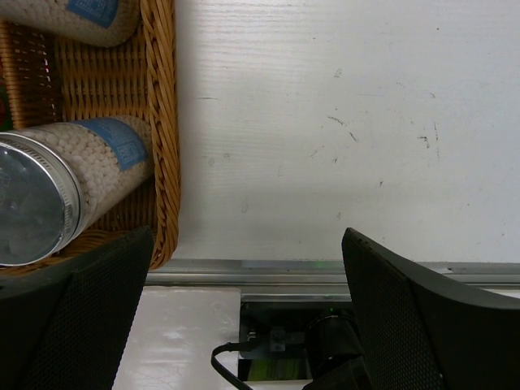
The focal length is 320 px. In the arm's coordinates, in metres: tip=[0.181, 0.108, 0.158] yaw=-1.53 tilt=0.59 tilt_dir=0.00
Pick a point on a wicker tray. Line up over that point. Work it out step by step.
Wicker tray: pixel (60, 79)
Going straight down, the gripper lands at: (249, 168)
Error right in the picture ≈ -0.153 m
Error up in the picture ≈ 0.076 m
Picture right, in the arm's axes = (cos(yaw), sin(yaw)) = (cos(-1.53), sin(-1.53)) = (0.041, -0.999)
Picture up, in the arm's axes = (-sin(yaw), cos(yaw)) = (0.999, 0.041)
Move = error right × picture right + error up × picture up = -0.153 × (0.041, -0.999) + 0.076 × (0.999, 0.041) = (0.070, 0.156) m
Goal = tip + move = (0.181, 0.108) + (0.070, 0.156) = (0.251, 0.264) m
Length of the move = √(0.070² + 0.156²) = 0.171 m
Lined up before the move (within 0.02 m)? 0.171 ≥ 0.02, so no
